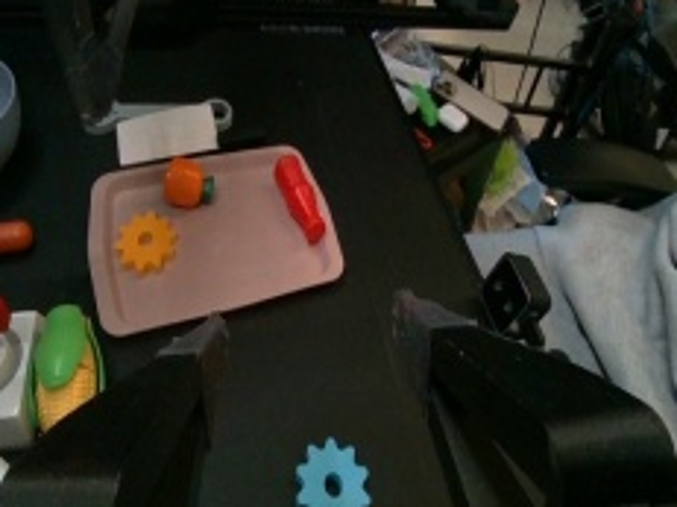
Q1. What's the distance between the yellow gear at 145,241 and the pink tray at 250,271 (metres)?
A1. Around 0.103 m.

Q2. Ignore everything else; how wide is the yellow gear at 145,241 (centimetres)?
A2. Maybe 5.3 cm.

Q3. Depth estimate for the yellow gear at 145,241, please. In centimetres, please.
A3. Somewhere near 43.7 cm.

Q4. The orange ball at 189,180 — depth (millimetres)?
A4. 452 mm, roughly.

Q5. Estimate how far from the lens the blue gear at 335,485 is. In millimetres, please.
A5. 334 mm.

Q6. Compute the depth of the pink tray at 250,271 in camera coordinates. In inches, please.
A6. I'd say 17.1 in.

